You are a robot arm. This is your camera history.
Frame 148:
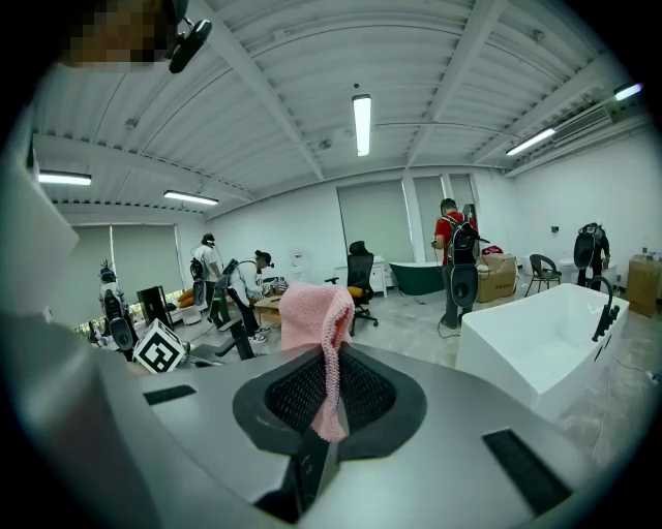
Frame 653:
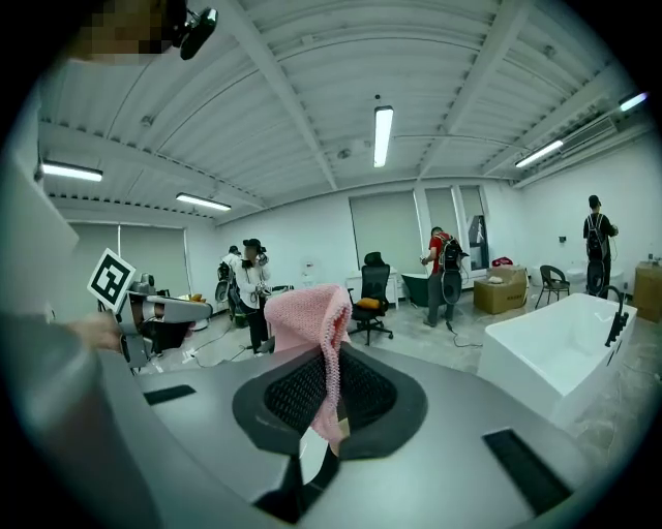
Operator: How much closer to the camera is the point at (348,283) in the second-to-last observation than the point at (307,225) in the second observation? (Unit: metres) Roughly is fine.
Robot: 1.2 m
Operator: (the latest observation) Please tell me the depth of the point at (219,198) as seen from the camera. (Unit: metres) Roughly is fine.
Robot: 2.9 m
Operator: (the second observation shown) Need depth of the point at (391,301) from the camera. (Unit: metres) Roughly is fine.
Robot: 3.0 m
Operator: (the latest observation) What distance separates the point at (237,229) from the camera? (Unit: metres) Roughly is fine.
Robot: 3.9 m
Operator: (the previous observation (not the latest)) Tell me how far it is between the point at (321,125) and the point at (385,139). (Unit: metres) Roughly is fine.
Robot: 1.2 m
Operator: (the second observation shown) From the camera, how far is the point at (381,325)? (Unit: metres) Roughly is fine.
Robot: 2.3 m
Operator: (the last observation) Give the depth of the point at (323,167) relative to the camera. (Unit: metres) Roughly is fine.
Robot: 2.4 m
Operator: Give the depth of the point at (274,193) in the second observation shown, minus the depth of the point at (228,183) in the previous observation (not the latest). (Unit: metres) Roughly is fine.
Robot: 0.7 m
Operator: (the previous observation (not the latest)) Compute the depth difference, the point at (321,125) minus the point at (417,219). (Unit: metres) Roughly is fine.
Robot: -1.4 m
